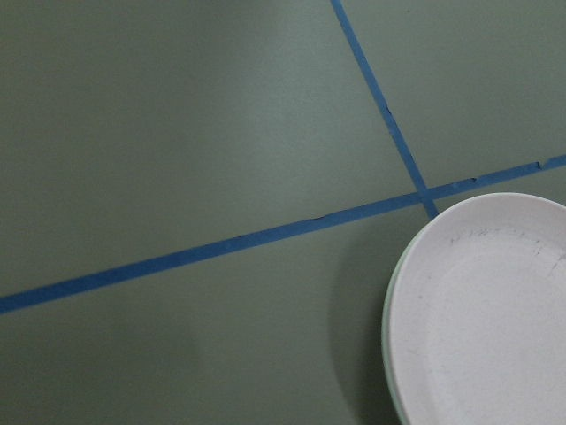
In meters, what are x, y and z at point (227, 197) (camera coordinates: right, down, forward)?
(-0.042, -0.013, 0.310)

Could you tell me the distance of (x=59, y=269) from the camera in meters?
0.270

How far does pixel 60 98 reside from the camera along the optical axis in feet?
1.031

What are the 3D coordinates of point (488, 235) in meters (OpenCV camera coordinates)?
(0.158, 0.016, 0.317)

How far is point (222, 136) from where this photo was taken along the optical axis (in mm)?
328

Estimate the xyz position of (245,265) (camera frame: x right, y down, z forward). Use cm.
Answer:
(-2.7, 3.6, 29.3)

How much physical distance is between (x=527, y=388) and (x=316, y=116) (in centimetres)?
26.1

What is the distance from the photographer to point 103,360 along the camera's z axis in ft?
0.844

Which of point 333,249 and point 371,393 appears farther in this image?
point 333,249

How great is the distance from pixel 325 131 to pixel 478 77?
0.598 ft

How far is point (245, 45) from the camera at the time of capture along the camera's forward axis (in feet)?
1.198

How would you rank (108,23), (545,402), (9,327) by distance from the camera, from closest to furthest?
1. (9,327)
2. (545,402)
3. (108,23)

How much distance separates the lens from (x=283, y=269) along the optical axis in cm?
29.7

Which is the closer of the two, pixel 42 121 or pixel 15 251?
pixel 15 251

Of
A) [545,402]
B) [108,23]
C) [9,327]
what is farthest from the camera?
[108,23]

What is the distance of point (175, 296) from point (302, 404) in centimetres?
10.9

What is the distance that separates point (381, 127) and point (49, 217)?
10.60 inches

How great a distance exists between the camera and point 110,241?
11.11 inches

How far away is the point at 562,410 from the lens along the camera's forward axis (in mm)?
291

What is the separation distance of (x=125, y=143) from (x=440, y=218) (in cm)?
23.7

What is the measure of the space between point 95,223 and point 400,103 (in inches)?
10.97

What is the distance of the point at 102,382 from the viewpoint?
25.3 cm
